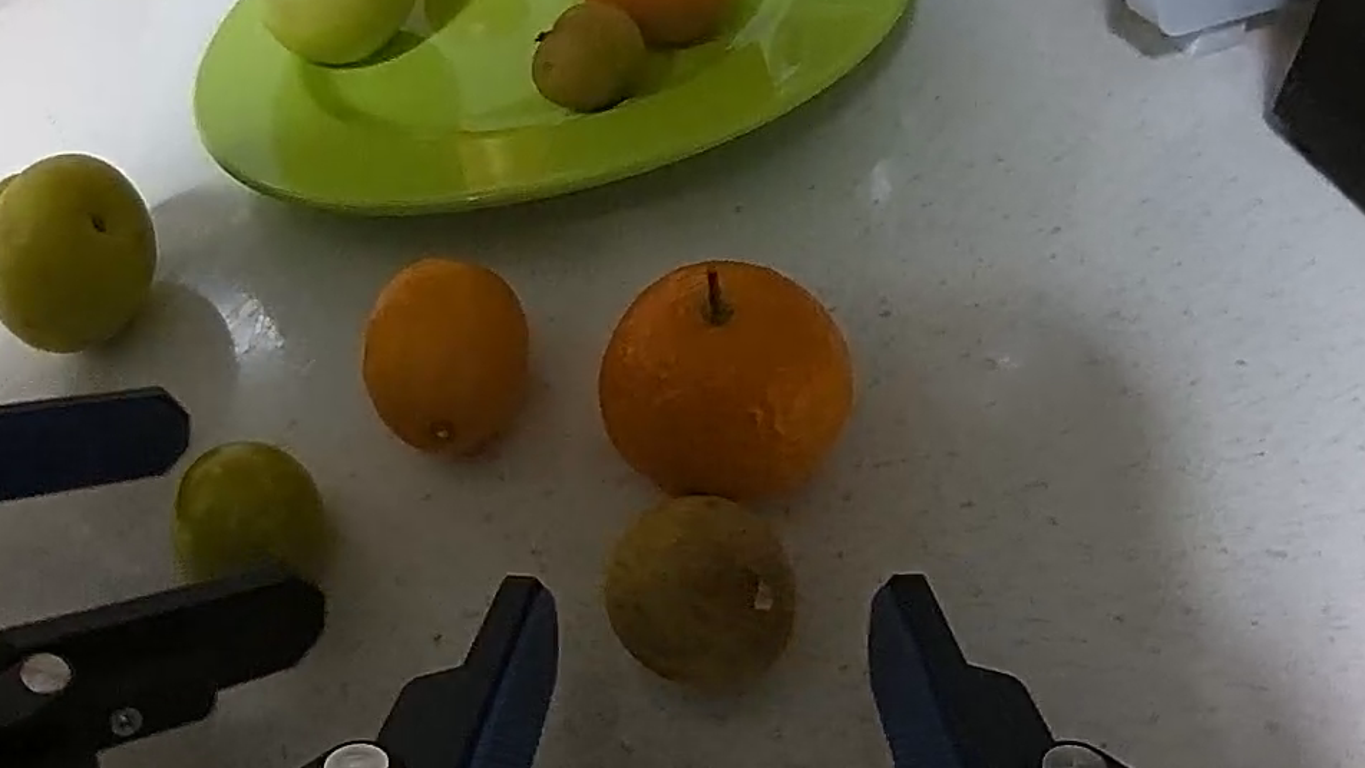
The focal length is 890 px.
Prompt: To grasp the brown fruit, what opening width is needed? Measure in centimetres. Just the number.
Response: 2.9

